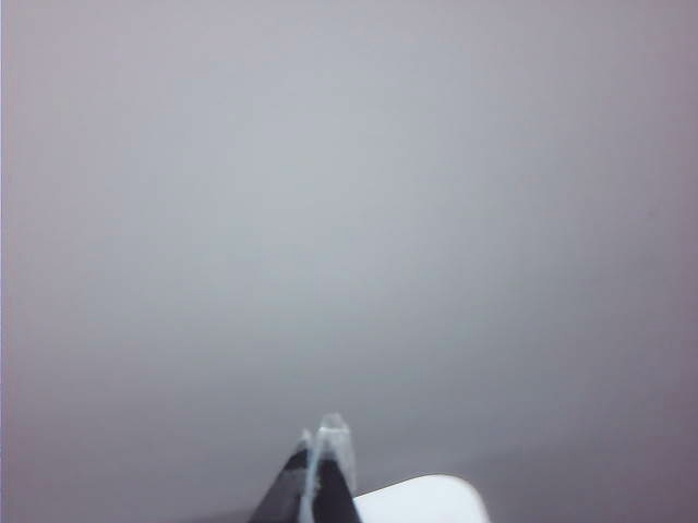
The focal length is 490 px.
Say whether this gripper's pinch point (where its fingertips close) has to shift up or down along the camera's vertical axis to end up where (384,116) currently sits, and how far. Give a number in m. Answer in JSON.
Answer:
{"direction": "up", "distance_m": 0.250}

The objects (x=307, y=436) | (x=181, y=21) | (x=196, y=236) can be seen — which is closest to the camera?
(x=181, y=21)

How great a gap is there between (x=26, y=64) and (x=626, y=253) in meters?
0.939

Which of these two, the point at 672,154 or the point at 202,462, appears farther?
the point at 202,462

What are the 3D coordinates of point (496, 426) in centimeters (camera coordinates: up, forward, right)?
(-28.5, 85.2, 24.2)

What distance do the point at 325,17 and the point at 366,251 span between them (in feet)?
1.118

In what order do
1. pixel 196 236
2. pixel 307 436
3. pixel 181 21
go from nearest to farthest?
pixel 181 21, pixel 196 236, pixel 307 436

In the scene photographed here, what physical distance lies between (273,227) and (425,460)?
0.482m

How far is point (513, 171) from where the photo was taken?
75.5 centimetres

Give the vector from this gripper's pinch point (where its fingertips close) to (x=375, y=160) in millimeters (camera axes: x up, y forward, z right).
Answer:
(187, 651, 40)

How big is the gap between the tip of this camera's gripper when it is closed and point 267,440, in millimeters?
823

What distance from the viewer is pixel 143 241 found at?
0.772 meters

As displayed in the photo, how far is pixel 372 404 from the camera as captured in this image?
841mm

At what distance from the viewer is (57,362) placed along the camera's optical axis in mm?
822

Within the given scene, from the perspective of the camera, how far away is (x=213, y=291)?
2.600 ft

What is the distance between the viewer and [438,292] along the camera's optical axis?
79.5 centimetres

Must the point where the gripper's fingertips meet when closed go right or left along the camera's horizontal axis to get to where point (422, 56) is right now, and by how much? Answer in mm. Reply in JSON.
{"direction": "right", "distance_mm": 105}

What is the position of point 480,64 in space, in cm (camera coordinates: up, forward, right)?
(28.1, 71.8, 18.0)

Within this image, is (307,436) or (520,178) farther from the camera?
(307,436)

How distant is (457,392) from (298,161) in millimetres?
462

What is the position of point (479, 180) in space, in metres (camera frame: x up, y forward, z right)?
(0.122, 0.757, 0.189)

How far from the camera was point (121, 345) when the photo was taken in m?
0.815

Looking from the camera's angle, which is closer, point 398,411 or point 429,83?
point 429,83

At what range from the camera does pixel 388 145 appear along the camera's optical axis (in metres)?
0.742

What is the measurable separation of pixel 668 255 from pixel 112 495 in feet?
3.357

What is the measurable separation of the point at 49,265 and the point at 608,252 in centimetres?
87.7

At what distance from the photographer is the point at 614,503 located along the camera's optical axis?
888 mm
